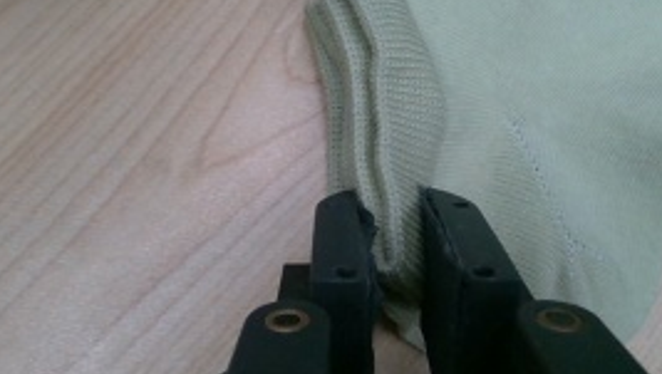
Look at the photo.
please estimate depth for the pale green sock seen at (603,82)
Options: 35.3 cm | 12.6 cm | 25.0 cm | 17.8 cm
12.6 cm
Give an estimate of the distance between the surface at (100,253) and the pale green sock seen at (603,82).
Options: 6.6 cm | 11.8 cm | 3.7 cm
11.8 cm
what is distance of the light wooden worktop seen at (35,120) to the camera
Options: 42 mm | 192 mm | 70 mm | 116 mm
116 mm
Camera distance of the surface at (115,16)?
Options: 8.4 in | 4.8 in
4.8 in
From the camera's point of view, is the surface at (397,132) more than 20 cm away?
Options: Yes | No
No
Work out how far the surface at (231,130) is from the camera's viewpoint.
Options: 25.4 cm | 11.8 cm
11.8 cm
